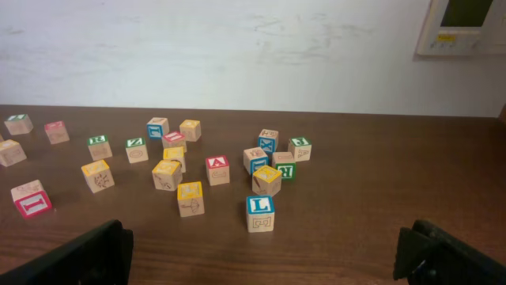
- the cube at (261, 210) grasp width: 32mm
